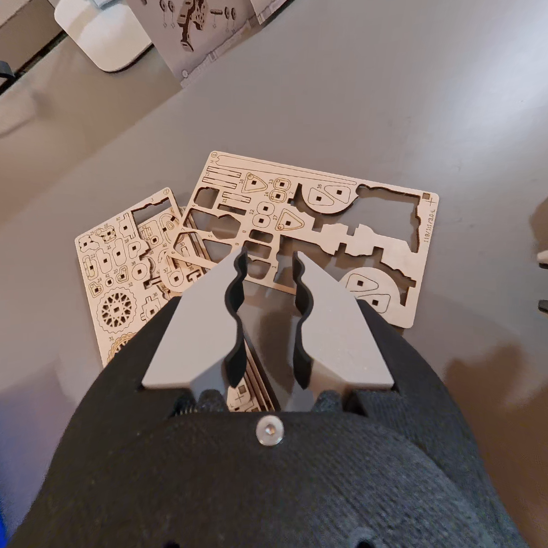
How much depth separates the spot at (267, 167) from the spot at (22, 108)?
The spot at (22, 108) is 3.1 inches farther back.

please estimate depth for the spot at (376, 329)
Looks like 3.2 inches.

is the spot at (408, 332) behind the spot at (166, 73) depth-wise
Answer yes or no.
no

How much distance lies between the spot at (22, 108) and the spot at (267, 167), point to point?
They're about 11.9 inches apart.

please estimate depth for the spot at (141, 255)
6.8 inches, roughly.

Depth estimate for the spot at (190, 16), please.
Approximately 7.4 inches.

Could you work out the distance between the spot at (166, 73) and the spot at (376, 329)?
Looks like 11.5 inches.

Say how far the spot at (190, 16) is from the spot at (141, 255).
Just about 7.9 inches.

